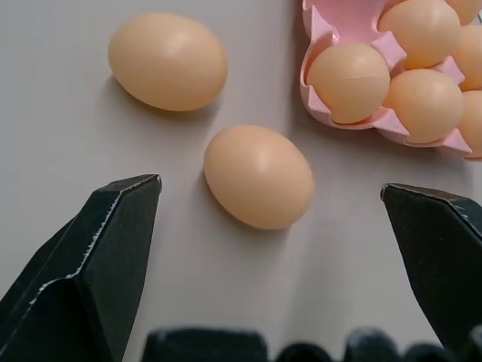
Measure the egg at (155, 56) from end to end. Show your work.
Real size ≈ 4.5 cm
Endpoints: (111, 42), (225, 80)
Size in the image = √((225 − 111)² + (80 − 42)²) = 120 px
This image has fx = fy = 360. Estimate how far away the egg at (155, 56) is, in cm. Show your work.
Depth = focal length × real size ÷ size in the image = 360 × 4.5 ÷ 120 = 13.5 cm
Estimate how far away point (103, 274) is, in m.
0.062
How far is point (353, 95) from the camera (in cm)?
16.0
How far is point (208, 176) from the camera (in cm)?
13.8
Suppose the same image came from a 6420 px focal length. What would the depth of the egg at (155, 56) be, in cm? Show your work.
Depth = focal length × real size ÷ size in the image = 6420 × 4.5 ÷ 120 = 240.8 cm
